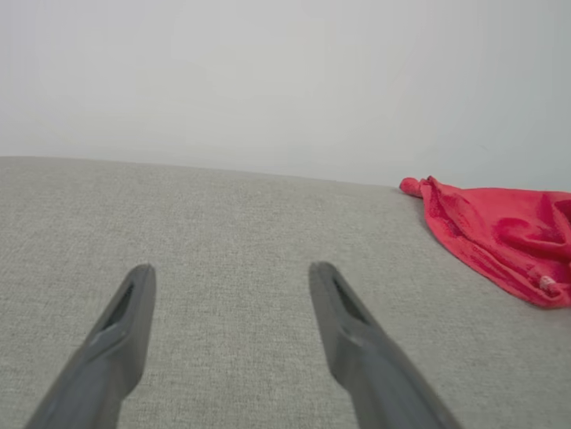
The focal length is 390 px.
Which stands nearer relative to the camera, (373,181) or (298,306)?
(298,306)

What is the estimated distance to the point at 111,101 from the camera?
0.532 meters

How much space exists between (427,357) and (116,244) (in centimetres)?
23.5

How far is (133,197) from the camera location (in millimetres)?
368

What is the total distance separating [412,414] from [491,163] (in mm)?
696

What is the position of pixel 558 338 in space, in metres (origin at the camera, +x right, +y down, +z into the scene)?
(0.187, 0.085, 0.287)

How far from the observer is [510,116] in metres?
0.640

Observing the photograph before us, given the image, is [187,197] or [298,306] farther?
[187,197]

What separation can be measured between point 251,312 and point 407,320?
0.106 meters

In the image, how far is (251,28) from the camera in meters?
0.512

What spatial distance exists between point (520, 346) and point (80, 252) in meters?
0.318

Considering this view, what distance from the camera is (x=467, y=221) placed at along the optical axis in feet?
1.225

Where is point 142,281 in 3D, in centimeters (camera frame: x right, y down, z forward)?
(-3.5, 1.7, 9.2)

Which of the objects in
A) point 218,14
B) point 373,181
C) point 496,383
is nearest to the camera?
point 496,383

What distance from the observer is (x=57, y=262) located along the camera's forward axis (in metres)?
0.269

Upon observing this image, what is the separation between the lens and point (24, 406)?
0.592 feet

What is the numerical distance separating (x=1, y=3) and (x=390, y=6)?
0.506 meters

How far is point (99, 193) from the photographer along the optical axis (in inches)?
14.41

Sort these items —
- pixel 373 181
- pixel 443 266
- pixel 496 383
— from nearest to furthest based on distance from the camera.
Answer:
1. pixel 496 383
2. pixel 443 266
3. pixel 373 181

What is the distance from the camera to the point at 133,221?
330mm

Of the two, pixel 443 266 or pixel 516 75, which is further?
pixel 516 75

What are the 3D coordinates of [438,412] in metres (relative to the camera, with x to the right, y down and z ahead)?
(0.024, 0.031, 0.064)

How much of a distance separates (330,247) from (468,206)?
0.144 meters
